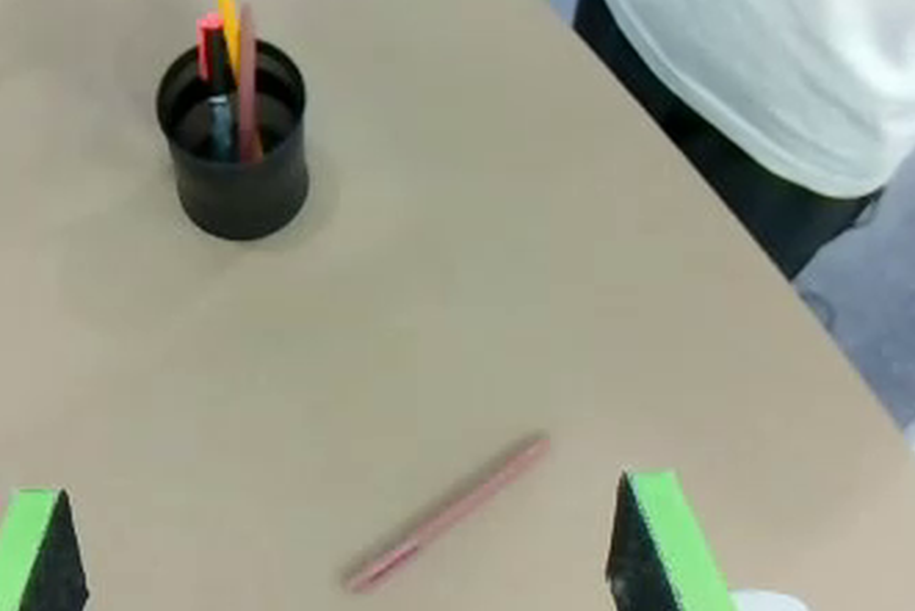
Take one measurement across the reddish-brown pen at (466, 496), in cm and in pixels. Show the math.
Actual size ≈ 14.0 cm
Opposite edges: (343, 588), (545, 438)
Size in the image = √((545 - 343)² + (588 - 438)²) = 252 px
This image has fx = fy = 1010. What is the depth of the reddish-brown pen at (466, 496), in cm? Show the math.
Depth = focal length × actual size / size in the image = 1010 × 14.0 / 252 = 56.1 cm
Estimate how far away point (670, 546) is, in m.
0.114
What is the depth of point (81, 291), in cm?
59.4
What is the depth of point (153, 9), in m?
0.682
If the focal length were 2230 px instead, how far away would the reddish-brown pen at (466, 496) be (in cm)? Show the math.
Depth = focal length × actual size / size in the image = 2230 × 14.0 / 252 = 123.9 cm
